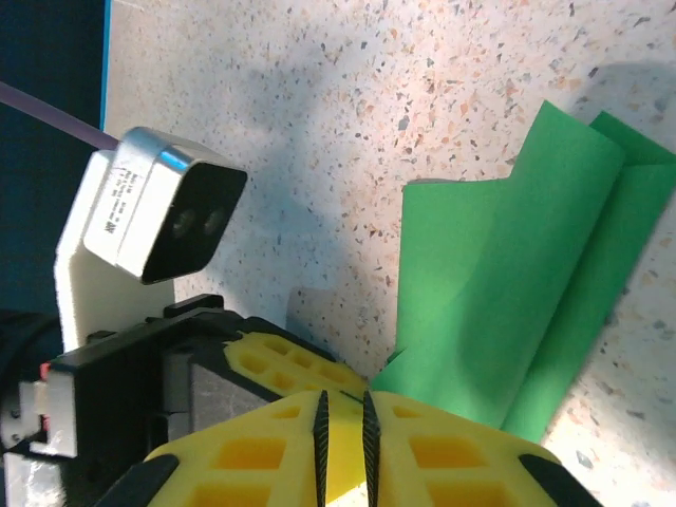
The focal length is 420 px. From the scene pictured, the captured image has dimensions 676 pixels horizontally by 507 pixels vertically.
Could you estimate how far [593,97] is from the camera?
0.318 feet

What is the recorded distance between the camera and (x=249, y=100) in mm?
220

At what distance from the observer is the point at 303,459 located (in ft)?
0.206

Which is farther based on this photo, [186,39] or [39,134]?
[39,134]

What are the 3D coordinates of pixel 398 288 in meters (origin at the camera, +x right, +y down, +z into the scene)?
(0.020, 0.011, 0.143)

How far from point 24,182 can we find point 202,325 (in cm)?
51.0

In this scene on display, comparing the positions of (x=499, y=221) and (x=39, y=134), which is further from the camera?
(x=39, y=134)

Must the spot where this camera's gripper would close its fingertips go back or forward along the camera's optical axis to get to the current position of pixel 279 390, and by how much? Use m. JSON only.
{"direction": "forward", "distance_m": 0.033}

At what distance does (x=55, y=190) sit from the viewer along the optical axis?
1.740ft

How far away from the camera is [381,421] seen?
0.242ft

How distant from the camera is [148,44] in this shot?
350 millimetres

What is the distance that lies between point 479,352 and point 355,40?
0.123 metres

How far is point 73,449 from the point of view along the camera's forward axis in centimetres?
10.6

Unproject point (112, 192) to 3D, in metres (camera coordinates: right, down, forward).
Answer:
(-0.068, -0.019, 0.122)

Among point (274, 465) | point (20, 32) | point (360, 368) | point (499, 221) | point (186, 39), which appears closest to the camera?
point (274, 465)

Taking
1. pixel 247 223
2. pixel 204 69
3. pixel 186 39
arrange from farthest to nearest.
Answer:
pixel 186 39 > pixel 204 69 > pixel 247 223

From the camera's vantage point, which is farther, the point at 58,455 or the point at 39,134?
the point at 39,134

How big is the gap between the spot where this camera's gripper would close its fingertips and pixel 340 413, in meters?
0.035

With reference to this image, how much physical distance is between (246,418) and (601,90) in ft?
0.348

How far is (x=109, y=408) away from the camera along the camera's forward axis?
0.116 meters

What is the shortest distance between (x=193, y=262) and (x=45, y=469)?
2.77 inches

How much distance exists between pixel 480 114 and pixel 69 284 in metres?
0.135

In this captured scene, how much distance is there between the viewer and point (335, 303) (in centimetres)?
16.9

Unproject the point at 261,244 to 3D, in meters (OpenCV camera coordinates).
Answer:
(-0.040, -0.007, 0.212)

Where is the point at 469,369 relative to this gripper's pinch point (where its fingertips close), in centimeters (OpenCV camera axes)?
(3.4, -0.4, 1.9)

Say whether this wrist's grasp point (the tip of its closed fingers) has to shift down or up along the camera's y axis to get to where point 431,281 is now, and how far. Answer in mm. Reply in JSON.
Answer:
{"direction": "up", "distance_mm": 27}

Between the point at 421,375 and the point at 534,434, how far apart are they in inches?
1.42
